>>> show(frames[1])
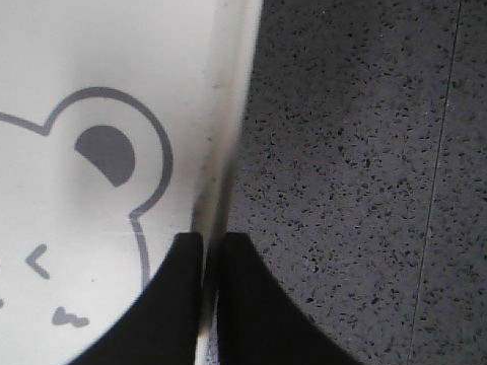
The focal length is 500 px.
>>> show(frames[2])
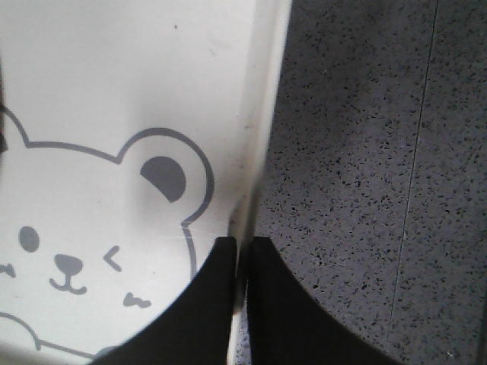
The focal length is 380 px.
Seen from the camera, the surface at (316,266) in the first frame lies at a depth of 0.27 m.
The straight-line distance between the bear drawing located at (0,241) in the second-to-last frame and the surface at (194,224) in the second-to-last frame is 0.06 m.
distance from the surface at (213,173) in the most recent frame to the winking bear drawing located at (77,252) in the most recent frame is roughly 0.06 m
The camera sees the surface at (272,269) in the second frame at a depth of 0.09 m.
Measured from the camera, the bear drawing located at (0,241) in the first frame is 0.14 m away.
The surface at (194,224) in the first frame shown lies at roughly 0.14 m from the camera.
